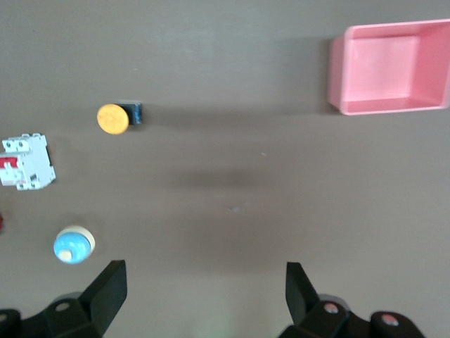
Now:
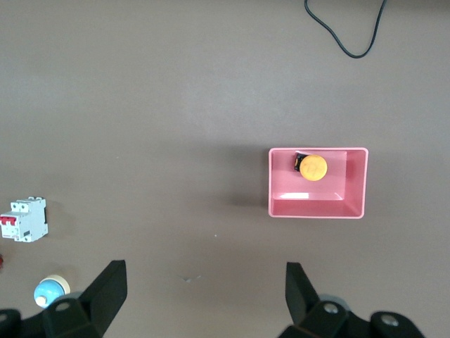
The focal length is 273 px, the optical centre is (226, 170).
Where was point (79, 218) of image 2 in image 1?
[94, 154]
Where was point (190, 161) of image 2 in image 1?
[230, 64]
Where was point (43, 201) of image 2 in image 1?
[43, 137]
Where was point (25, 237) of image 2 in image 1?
[32, 183]
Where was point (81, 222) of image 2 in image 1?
[98, 158]
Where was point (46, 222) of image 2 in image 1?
[51, 165]
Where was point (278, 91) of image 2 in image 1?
out of view
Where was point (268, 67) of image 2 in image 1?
out of view
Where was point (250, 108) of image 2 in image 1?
out of view
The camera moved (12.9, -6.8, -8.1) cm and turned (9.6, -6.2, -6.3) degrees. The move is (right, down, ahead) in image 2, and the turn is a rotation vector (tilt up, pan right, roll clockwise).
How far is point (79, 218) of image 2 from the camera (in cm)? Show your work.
Match in image 1: (94, 154)
Lens distortion: small
Corrected for the turn = (94, 154) rotated by (-9.6, 6.2, 6.3) degrees = (129, 187)
Parallax in x = 129 - 79 = 50 px
Pixels from centre = 129 - 226 = -97 px
Depth = (focal length * move right - pixels from centre * move ahead) / parallax = (273 * 12.9 - (-97) * (-8.1)) / 50 = (3521.7 - 785.7) / 50 = 2736 / 50 = 54.7 cm
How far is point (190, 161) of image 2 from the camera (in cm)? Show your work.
Match in image 1: (230, 64)
Lens distortion: small
Corrected for the turn = (230, 64) rotated by (-9.6, 6.2, 6.3) degrees = (268, 116)
Parallax in x = 268 - 190 = 78 px
Pixels from centre = 268 - 226 = 42 px
Depth = (focal length * move right - pixels from centre * move ahead) / parallax = (273 * 12.9 - 42 * (-8.1)) / 78 = (3521.7 - (-340.2)) / 78 = 3861.9 / 78 = 49.5 cm
